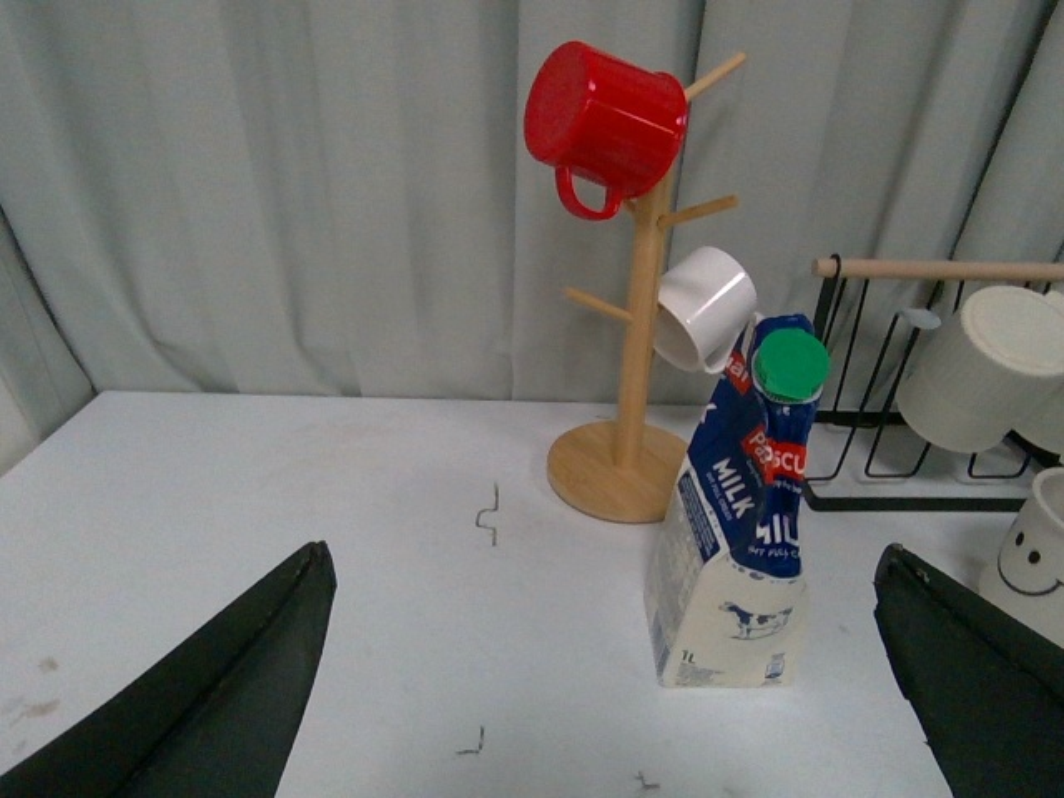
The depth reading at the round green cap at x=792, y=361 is 0.280 m.
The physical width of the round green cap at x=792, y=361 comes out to 0.031 m.
